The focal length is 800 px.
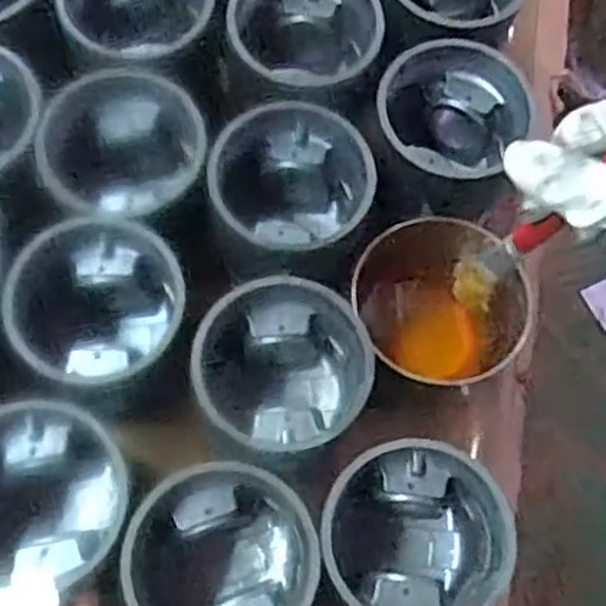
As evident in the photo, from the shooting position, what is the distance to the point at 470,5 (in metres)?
0.540

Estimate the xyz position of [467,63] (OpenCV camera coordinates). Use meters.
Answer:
(0.099, -0.143, 0.484)

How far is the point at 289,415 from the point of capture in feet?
1.361

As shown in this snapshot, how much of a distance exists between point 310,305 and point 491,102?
174 mm

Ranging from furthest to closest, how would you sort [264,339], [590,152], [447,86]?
[447,86] > [264,339] > [590,152]

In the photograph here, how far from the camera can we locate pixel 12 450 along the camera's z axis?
39.6 centimetres

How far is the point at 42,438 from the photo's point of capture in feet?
1.316

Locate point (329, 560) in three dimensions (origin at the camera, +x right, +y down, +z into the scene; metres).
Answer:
(0.012, 0.119, 0.365)

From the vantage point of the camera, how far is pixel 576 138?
35.2cm

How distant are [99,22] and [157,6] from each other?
0.039m

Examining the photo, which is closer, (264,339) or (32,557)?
(32,557)

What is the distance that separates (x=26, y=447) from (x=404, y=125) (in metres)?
0.309

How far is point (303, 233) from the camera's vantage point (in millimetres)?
450

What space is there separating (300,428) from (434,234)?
0.183 metres

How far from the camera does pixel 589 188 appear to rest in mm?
348

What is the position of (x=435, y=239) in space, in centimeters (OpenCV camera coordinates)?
(8.7, -4.2, 52.6)

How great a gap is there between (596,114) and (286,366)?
21.8cm

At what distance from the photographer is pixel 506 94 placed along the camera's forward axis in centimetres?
48.2

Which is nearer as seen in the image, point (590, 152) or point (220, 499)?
point (590, 152)

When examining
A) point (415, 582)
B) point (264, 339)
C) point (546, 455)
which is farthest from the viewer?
point (546, 455)

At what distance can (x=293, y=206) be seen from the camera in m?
0.518

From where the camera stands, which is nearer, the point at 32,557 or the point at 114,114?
the point at 32,557

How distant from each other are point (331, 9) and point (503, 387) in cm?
26.1
